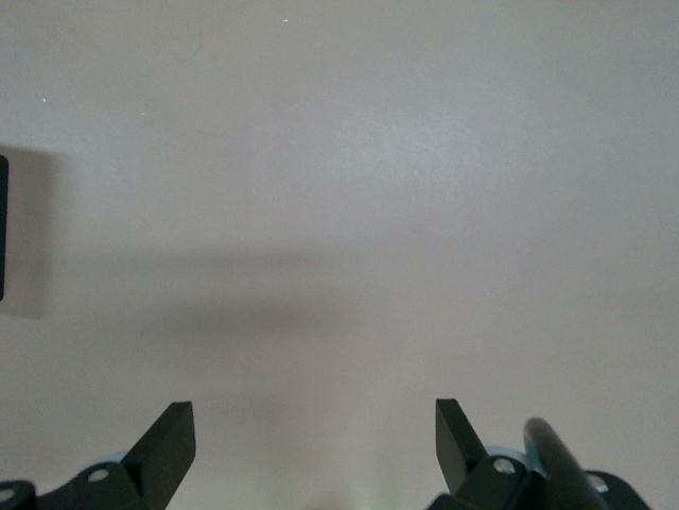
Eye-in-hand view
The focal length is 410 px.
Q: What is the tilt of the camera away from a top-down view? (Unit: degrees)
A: 9
